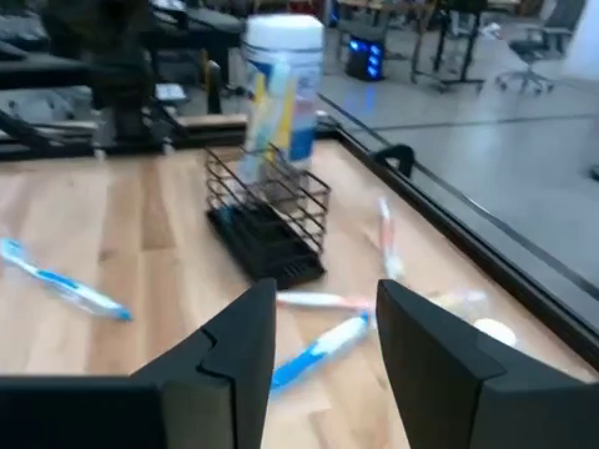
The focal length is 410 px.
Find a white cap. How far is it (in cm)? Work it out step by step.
Location: (278, 31)
Edges: (246, 32), (322, 32)
Apparent span = 322 - 246 = 76 px
Real span ≈ 10.5 cm
Distance = focal length * real span / apparent span = 410 * 10.5 / 76 = 56.6 cm
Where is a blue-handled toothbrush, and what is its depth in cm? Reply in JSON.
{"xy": [81, 294], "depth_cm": 36.8}
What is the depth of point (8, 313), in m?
0.357
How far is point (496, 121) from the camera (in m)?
3.846
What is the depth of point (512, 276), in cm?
41.0
